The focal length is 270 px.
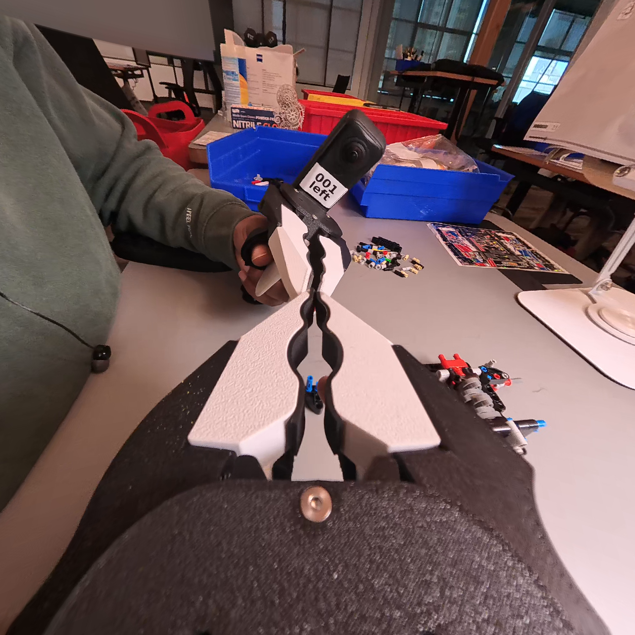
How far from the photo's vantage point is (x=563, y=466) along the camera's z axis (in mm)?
209

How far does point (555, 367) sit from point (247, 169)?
26.45 inches

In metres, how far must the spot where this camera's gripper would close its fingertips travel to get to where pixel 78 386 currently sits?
0.212

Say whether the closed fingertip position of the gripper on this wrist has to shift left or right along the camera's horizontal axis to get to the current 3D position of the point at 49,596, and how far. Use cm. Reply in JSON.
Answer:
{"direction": "left", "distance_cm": 4.2}

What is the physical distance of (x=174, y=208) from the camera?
1.048ft

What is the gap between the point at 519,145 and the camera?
2.805 metres

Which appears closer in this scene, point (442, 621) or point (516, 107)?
point (442, 621)

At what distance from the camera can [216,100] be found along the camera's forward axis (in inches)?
123.03

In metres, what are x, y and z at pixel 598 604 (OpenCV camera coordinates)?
(0.160, 0.164, 0.152)

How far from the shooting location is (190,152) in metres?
0.669

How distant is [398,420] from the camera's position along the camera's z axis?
0.227 feet

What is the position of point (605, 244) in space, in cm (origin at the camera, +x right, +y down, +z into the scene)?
(218.3, -55.4, 202.3)

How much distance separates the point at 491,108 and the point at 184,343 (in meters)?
6.281

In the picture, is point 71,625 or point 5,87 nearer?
point 71,625

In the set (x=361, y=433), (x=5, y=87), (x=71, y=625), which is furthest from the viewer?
(x=5, y=87)

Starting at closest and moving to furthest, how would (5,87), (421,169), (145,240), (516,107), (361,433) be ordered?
(361,433) < (5,87) < (145,240) < (421,169) < (516,107)

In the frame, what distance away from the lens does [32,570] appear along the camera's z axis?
0.140m

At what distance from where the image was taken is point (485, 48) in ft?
10.766

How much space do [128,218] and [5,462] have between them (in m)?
0.282

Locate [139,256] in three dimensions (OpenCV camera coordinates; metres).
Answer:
(-0.234, -0.080, 0.350)

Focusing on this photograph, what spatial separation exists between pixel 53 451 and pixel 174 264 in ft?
0.763

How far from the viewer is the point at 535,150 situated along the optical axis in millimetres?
1885

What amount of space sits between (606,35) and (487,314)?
14.83 inches

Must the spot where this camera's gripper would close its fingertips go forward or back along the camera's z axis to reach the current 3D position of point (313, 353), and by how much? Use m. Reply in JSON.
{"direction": "forward", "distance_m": 0.116}

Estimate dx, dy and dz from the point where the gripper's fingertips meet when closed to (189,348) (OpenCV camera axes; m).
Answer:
(-0.124, 0.044, 0.104)

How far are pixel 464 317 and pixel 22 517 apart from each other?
417mm

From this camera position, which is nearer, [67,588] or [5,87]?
[67,588]
